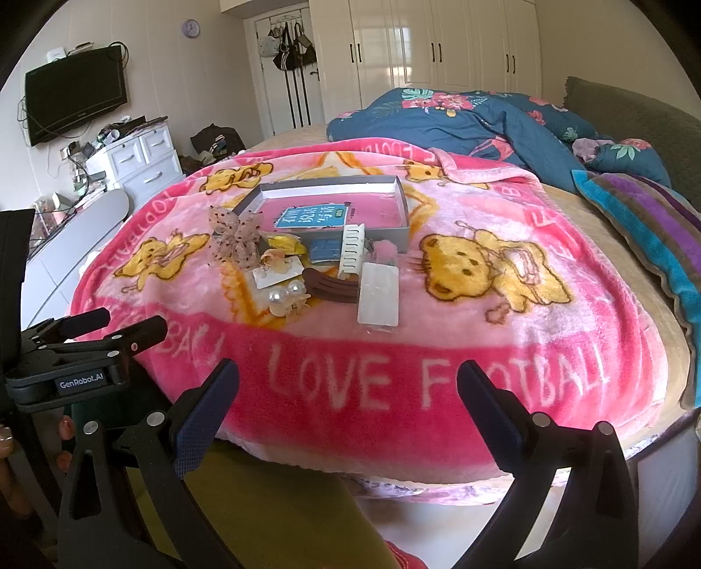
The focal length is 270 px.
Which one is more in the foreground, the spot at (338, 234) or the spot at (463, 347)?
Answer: spot at (463, 347)
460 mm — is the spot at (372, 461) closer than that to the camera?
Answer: yes
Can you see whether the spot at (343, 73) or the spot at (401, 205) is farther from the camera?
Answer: spot at (343, 73)
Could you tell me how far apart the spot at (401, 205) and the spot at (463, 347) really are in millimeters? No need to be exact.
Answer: 289
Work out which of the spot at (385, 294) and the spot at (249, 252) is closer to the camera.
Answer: spot at (385, 294)
